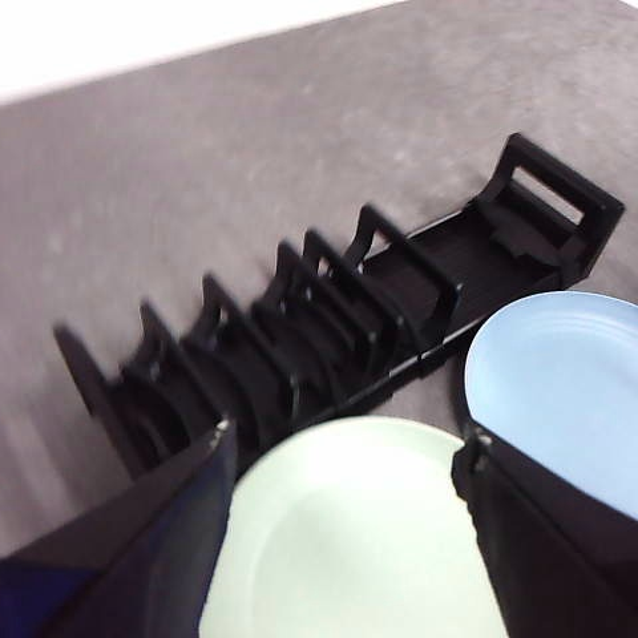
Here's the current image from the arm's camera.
you're the gripper. is the green plate at (354, 531) less than 0.2 m from your fingertips? Write 1 for yes and 0 for no. 0
How far ahead, along the approach direction, is the rack at (340, 311) from the gripper fingers (metres)? Digits only. 0.284
Figure out the distance from the fingertips to the blue plate at (614, 406). In metres, please. Digits only. 0.389
How far do I shift left or right to line up with the rack at (340, 311) (metres)? Digits only. Use signs: + is right. -0.007
